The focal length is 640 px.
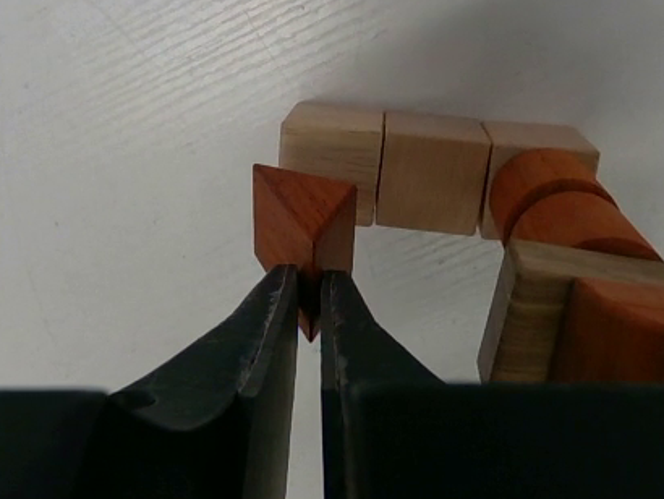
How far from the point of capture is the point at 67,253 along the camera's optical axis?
0.777ft

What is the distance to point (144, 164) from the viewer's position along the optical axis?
0.22 m

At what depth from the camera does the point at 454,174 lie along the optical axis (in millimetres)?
181

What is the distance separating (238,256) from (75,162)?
6.6cm

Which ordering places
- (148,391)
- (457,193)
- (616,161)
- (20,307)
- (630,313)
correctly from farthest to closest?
1. (20,307)
2. (616,161)
3. (457,193)
4. (630,313)
5. (148,391)

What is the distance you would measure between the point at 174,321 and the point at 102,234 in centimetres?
4.3

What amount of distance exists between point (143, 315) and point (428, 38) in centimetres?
14.6

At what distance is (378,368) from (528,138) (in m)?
0.12

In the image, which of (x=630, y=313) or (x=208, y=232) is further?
(x=208, y=232)

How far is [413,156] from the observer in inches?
7.09

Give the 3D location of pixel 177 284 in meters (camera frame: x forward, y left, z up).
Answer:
(0.238, 0.058, -0.013)

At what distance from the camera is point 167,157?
21.7 centimetres

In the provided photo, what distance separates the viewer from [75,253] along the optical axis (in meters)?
0.24

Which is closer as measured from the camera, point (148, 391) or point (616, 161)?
point (148, 391)

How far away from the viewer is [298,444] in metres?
0.26

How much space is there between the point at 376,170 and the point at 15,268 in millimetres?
149

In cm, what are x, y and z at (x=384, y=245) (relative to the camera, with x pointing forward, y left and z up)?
(22.3, -1.8, 0.2)

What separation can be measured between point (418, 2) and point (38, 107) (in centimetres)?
13.3

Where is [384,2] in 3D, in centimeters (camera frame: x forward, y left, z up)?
(19.0, -1.6, 7.6)

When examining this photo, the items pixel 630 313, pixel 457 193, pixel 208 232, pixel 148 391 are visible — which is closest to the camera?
pixel 148 391

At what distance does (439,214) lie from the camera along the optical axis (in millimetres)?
186

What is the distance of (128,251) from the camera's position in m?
0.23

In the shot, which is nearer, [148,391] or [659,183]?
[148,391]
